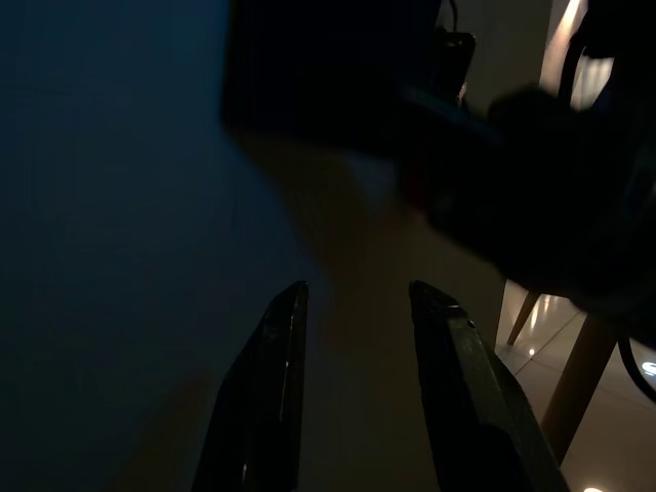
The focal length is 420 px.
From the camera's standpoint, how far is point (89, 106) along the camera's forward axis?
0.13 m

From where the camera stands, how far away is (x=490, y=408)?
0.219 feet

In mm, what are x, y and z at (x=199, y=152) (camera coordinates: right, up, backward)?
(-52, 37, -162)

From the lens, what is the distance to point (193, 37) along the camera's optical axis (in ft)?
0.48

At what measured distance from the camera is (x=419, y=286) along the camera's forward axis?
0.11 metres

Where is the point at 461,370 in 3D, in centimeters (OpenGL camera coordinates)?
(2.3, -2.2, -7.4)

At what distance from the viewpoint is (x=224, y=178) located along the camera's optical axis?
6.78 inches

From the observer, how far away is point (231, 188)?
0.17 meters

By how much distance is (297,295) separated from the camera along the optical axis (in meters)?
0.10

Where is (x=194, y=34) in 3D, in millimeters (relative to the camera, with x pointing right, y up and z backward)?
(-49, 75, -147)

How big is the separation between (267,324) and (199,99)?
0.339ft

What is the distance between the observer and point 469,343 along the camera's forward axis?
8.0 cm

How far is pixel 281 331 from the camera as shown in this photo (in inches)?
3.31
